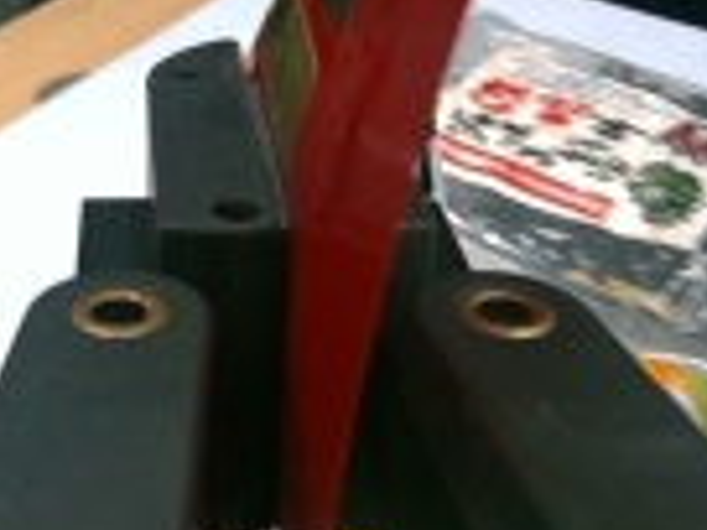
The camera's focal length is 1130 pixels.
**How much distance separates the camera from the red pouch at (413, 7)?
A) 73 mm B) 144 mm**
A) 73 mm

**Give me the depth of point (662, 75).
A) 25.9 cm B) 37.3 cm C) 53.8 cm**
C) 53.8 cm

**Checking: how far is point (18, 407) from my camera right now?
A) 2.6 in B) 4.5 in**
A) 2.6 in

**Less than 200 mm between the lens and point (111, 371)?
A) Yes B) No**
A) Yes

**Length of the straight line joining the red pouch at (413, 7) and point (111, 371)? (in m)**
0.030 m

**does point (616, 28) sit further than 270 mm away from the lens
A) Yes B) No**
A) Yes

